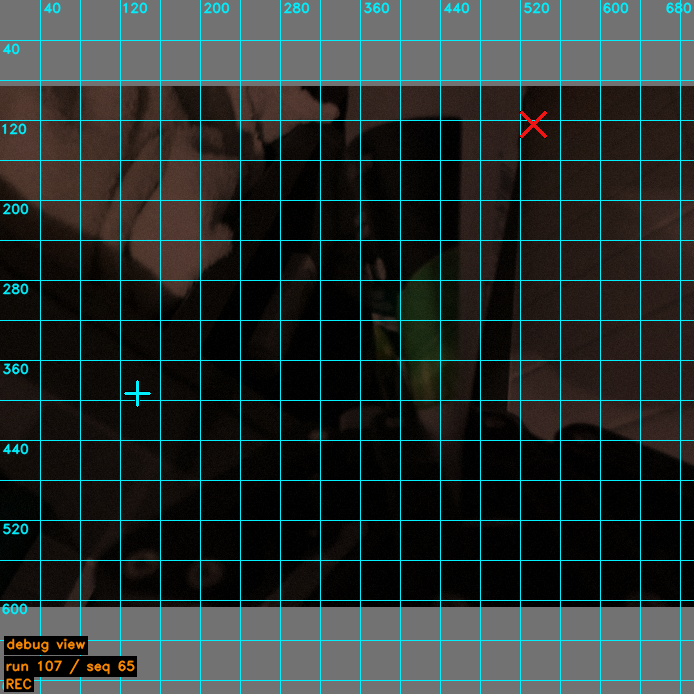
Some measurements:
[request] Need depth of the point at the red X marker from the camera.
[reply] Roughly 70.1 cm
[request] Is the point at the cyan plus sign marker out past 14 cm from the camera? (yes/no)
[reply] Yes
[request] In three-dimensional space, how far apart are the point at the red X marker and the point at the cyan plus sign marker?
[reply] Roughly 64.6 cm
